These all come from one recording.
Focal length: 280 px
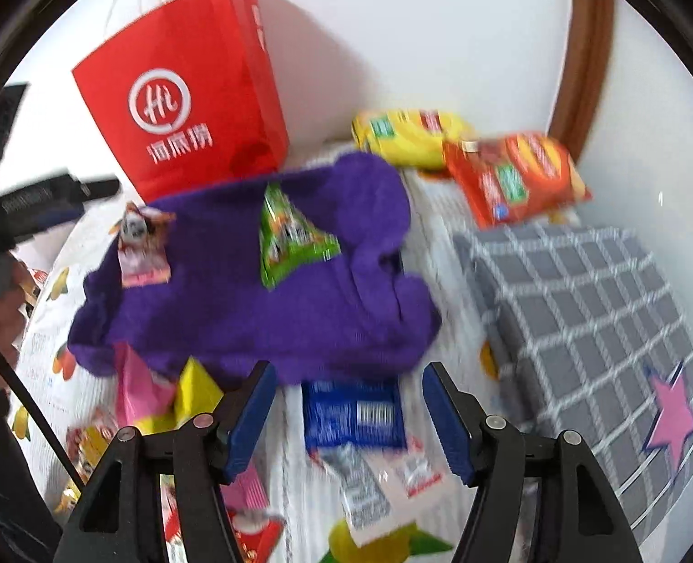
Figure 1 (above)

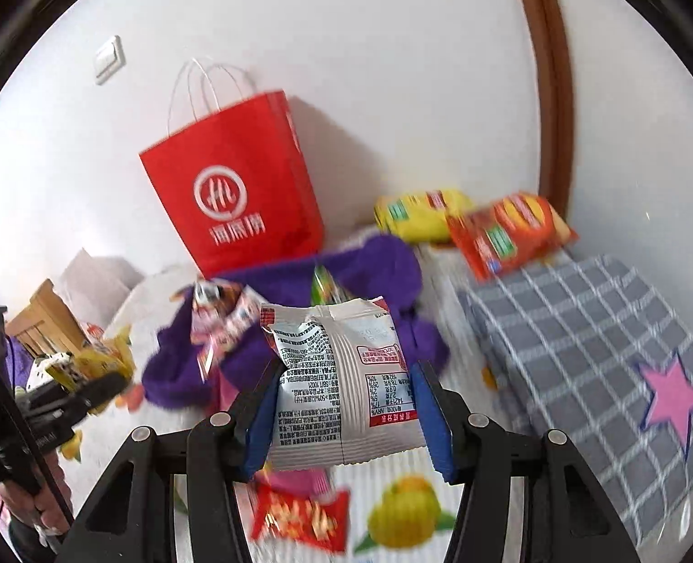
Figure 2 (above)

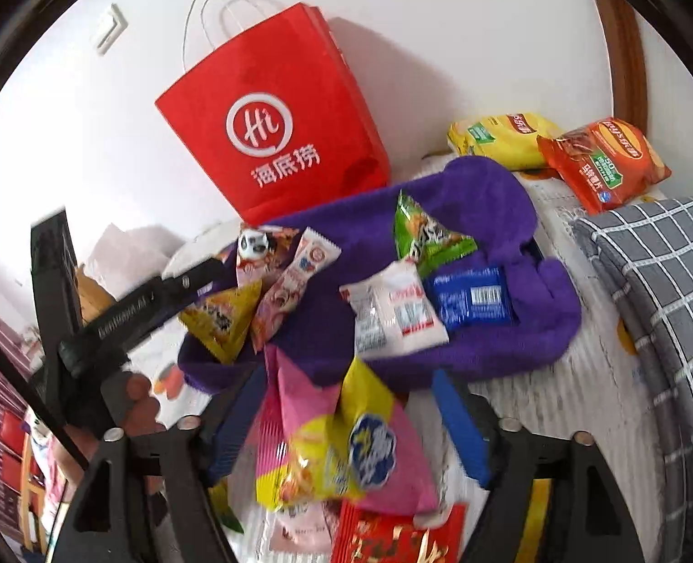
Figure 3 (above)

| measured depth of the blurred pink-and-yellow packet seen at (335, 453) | 104 mm |
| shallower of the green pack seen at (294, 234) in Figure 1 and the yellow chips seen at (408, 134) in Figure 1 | the green pack |
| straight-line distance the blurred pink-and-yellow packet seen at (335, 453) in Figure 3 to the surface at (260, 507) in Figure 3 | 117 mm |
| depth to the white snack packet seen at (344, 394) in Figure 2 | 100 mm |
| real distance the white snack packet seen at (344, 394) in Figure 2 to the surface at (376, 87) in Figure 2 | 456 mm |
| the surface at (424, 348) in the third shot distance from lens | 183 mm |
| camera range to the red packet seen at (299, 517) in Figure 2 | 145 mm |
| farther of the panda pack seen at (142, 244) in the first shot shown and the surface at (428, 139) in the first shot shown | the surface at (428, 139) in the first shot shown |
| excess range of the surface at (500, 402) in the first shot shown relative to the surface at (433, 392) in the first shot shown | 60 mm |
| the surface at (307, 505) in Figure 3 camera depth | 128 mm |
